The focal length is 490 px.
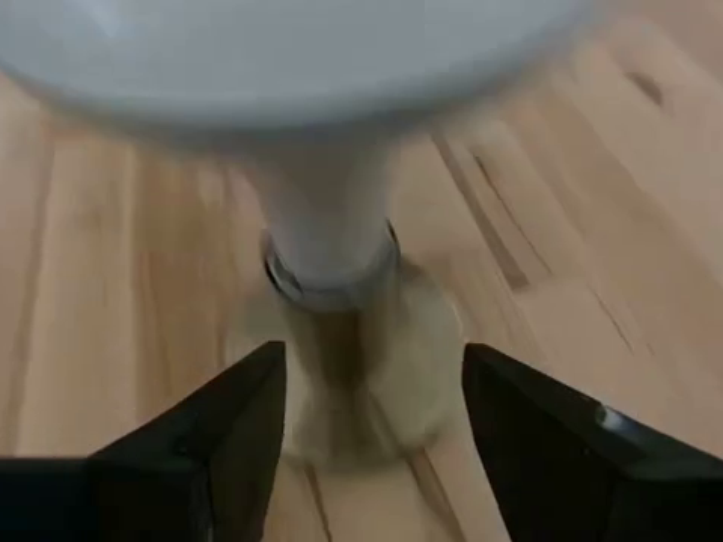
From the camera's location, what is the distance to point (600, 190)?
0.842ft

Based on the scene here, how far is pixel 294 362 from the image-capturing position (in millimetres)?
207

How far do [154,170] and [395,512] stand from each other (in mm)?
221

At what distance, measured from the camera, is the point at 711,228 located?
0.242 meters

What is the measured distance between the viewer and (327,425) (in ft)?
0.631

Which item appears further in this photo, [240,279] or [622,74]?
[622,74]

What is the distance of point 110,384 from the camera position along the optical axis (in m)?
0.203

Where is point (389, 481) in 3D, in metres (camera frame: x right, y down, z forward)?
(0.010, 0.078, 0.180)

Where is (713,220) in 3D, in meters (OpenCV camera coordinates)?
(0.168, -0.024, 0.244)

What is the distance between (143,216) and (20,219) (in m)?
0.072

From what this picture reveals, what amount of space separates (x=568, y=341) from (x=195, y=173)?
0.211 metres

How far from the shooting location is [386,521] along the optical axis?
17.3cm

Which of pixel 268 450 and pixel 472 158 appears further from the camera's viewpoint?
pixel 472 158

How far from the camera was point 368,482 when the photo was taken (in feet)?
0.590

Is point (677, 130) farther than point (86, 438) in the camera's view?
Yes

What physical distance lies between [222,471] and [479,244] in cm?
19.8

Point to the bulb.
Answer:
(285, 62)

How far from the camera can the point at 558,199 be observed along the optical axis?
25.4 cm
